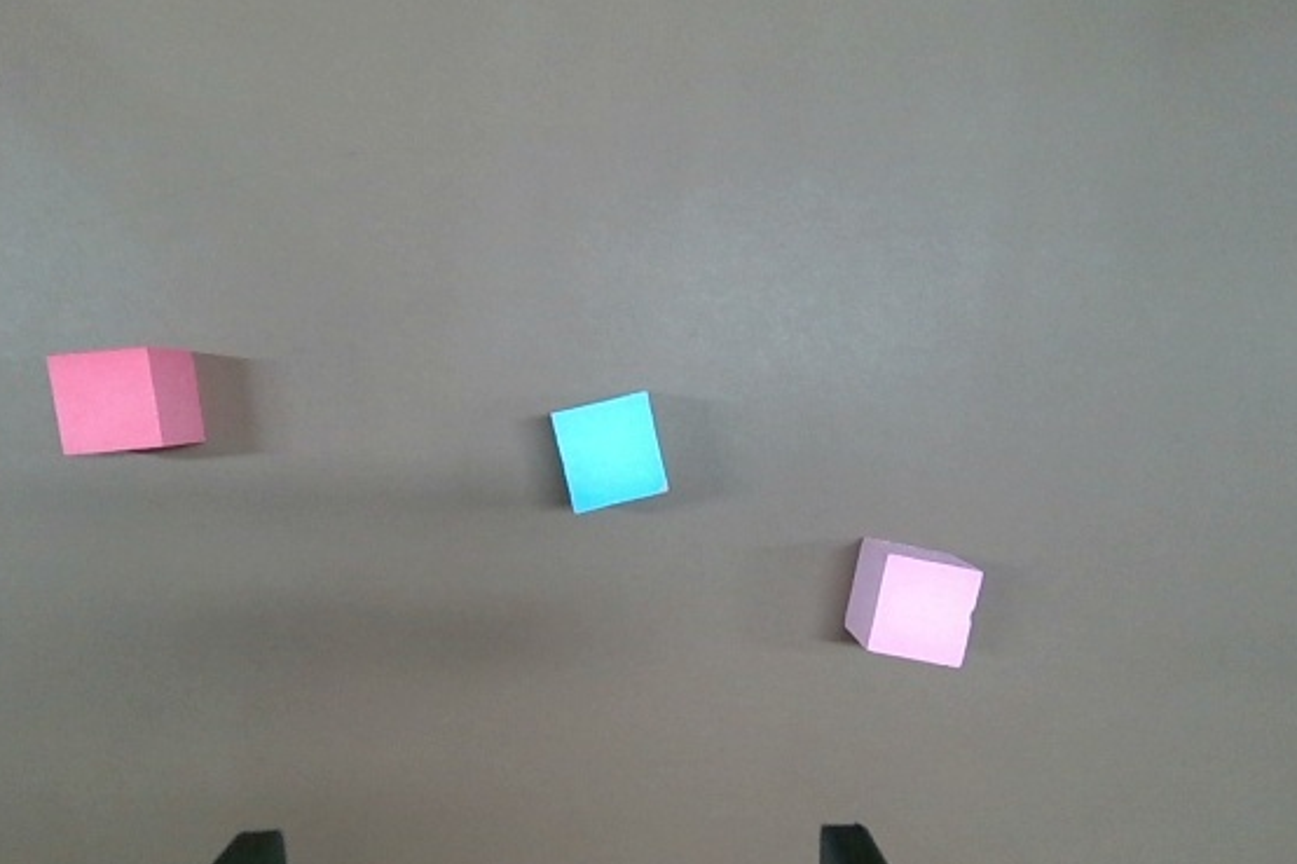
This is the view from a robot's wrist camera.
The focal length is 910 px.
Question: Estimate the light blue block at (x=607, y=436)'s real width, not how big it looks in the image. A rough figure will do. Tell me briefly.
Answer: Close to 6 cm.

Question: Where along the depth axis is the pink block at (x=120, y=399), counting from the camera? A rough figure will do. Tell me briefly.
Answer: Somewhere near 52 cm.

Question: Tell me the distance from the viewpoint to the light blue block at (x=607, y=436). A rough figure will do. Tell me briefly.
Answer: About 53 cm.

